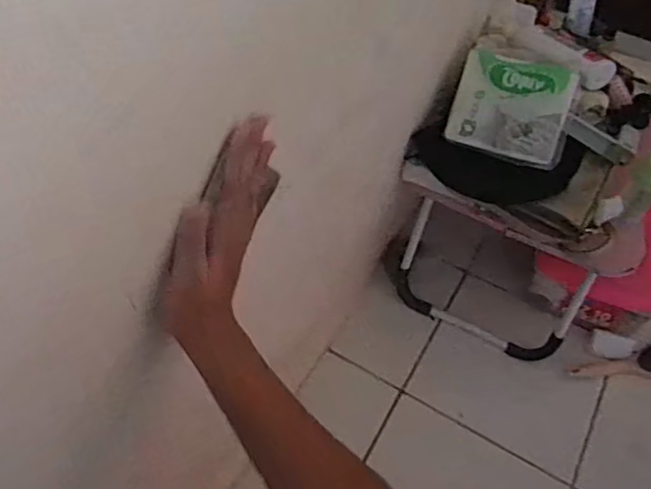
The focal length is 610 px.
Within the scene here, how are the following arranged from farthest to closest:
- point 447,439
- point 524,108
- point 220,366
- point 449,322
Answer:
point 449,322 → point 447,439 → point 524,108 → point 220,366

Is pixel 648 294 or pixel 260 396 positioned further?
pixel 648 294

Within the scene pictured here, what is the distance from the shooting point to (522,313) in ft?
4.059

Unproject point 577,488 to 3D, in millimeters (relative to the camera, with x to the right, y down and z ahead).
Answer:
(410, 398, 1024)

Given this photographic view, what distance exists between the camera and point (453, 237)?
49.17 inches

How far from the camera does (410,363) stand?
1125 mm

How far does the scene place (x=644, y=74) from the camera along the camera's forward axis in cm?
123.1

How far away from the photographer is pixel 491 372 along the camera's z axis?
46.02 inches

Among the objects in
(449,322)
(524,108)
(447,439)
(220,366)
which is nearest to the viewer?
(220,366)

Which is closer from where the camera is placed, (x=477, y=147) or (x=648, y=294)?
(x=477, y=147)

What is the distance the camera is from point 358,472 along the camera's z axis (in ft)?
1.592

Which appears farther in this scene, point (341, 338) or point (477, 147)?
point (341, 338)

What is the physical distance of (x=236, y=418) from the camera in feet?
1.608

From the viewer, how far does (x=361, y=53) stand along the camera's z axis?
0.659 m

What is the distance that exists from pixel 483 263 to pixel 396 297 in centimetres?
21.1

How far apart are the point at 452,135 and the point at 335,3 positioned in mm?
439

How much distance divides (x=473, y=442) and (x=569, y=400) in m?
0.219

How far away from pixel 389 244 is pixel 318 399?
0.305m

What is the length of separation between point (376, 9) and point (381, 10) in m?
0.015

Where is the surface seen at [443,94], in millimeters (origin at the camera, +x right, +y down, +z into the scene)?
(192, -244, 1003)

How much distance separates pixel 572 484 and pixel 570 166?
1.709 ft

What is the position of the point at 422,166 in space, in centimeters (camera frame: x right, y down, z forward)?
(15.7, -12.6, 100.1)

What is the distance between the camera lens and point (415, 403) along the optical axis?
42.63 inches
